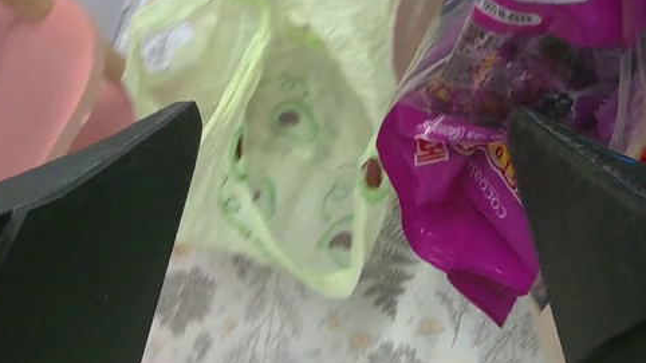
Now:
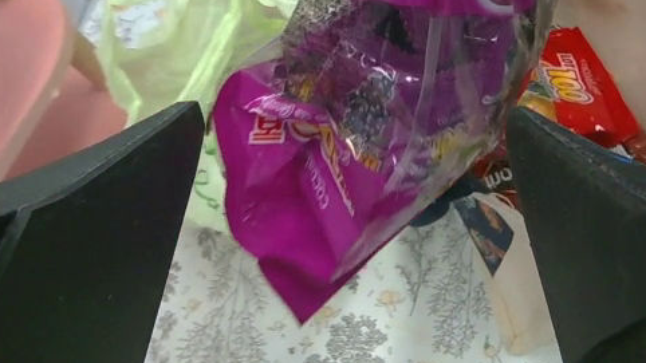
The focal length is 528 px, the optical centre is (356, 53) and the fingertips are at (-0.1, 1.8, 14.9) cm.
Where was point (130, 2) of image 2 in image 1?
[156, 27]
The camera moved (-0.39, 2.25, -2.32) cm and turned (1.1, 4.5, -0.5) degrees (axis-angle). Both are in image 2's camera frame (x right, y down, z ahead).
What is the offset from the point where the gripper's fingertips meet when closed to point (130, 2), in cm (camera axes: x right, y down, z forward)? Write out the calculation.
Match in image 1: (156, 27)
Lens distortion: small
Without the rotation = (156, 27) rotated by (-1.1, -4.5, 0.5) degrees = (107, 34)
Parallax in y = 34 - 2 = 32 px
Pixels from centre = 34 - 53 = -19 px
Depth = (focal length * move down - pixels from centre * move ahead) / parallax = (528 * 2.25 - (-19) * (-2.32)) / 32 = (1188 - 44.08) / 32 = 1143.92 / 32 = 35.7 cm
Right of the camera = (x - centre x) * depth / focal length = (130 - 356) * 35.7 / 528 = -15.3 cm
Down from the camera = (y - centre y) * depth / focal length = (2 - 53) * 35.7 / 528 = -3.4 cm
Offset = (right, down, depth) - fingertips = (-15.3, -3.4, 35.7) - (-0.1, 1.8, 14.9) = (-15.2, -5.2, 20.8) cm
Would the fingertips close on that exact spot? no
